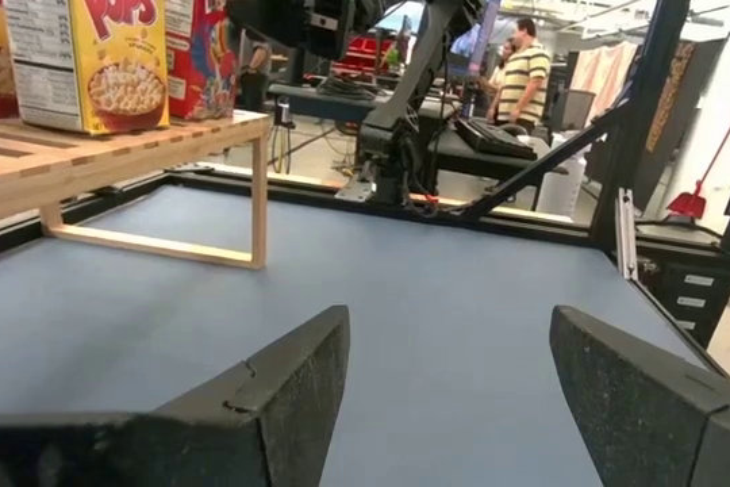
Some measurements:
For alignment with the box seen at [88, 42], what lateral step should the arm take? For the box seen at [88, 42]: 7.2 inches to the left.
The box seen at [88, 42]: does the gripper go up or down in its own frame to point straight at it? To aim directly at the box seen at [88, 42], the end effector must shift, in its own frame, up.
